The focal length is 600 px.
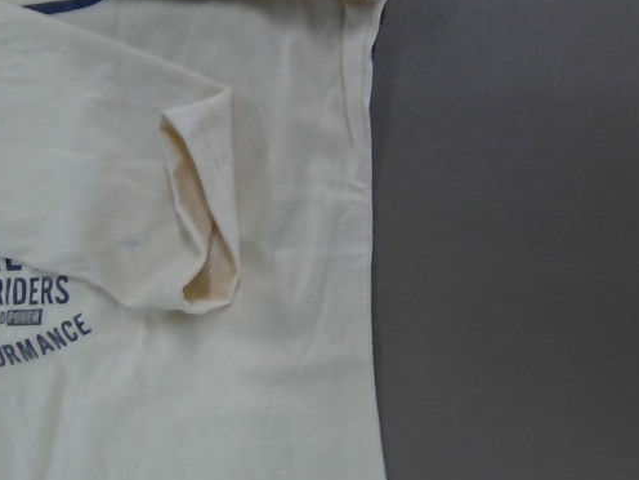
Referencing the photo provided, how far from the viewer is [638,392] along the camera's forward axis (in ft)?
0.780

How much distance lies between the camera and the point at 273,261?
25.4cm

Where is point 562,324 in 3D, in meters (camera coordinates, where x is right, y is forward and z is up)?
(0.099, 0.242, -0.034)

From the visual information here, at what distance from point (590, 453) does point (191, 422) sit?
16.8 cm

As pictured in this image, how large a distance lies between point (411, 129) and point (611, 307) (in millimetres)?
108

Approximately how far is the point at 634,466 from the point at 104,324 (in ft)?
0.759

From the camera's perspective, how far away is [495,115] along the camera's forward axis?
245mm

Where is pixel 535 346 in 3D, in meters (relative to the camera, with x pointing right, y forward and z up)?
(0.088, 0.243, -0.044)

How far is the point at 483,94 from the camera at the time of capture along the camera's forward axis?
246mm

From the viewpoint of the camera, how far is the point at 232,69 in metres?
0.258

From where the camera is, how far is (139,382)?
0.864 feet

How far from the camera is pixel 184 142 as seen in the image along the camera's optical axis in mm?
251

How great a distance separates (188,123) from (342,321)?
0.344 feet

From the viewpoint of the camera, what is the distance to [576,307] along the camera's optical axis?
0.241m

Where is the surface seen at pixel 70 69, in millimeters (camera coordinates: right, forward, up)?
(-111, 267, 76)

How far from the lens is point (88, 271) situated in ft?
0.866

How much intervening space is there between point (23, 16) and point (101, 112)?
0.189 ft

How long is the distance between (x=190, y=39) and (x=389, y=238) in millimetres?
121
